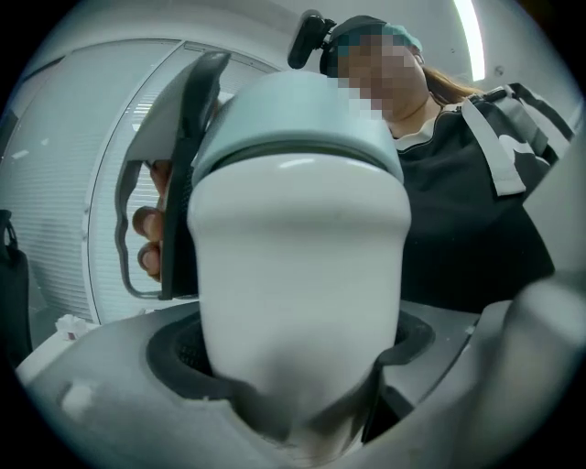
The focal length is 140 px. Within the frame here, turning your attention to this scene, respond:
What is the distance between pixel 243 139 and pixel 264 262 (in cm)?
5.7

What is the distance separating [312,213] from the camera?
5.0 cm

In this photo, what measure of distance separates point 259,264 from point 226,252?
17 millimetres

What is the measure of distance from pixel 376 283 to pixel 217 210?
0.077 metres

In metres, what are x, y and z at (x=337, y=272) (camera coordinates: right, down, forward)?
(0.016, 0.016, 0.051)

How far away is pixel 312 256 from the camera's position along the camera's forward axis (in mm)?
51

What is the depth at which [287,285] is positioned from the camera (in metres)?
0.051

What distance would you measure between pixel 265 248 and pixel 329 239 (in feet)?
0.080

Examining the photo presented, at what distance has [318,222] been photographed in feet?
0.168

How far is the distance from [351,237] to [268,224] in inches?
1.29

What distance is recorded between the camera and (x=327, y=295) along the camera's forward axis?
5.1 cm

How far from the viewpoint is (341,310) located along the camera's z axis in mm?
52

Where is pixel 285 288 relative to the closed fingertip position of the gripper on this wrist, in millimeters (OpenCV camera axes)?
(-12, -32, -59)

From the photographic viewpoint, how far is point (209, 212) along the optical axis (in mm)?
56

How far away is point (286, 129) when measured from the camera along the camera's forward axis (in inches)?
2.10

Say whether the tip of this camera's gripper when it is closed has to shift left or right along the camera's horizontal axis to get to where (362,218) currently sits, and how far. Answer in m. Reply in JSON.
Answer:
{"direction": "right", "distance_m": 0.018}

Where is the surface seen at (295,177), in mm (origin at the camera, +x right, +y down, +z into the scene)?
(0, -21, 50)

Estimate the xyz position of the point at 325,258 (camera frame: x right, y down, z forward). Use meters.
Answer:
(0.011, 0.010, 0.051)

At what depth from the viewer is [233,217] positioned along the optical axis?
5.4 centimetres

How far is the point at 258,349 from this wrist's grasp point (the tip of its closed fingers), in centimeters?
6.3
